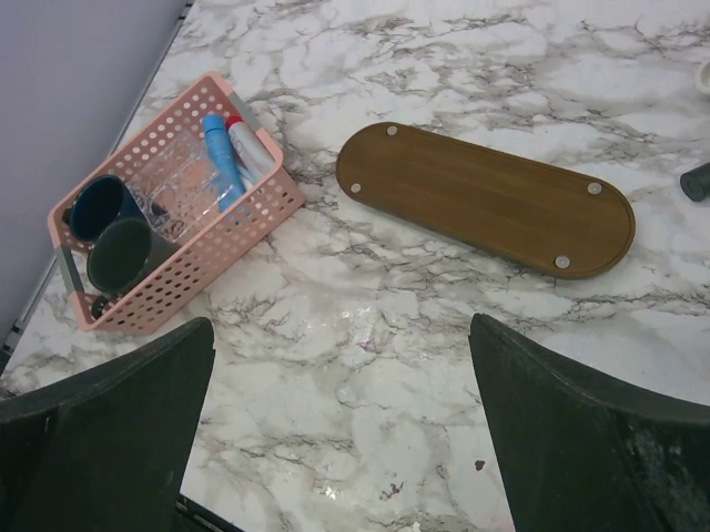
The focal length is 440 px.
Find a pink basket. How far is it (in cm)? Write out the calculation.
Location: (235, 229)
Edges: (69, 296), (264, 130)
Size in pixels = √((264 - 69)² + (296 - 130)²) = 256 px
Actual size ≈ 29.5 cm
Depth = focal length · actual size / size in pixels = 440 · 29.5 / 256 = 50.7 cm
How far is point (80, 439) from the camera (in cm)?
7.8
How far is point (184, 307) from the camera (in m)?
0.540
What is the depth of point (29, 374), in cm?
59.8
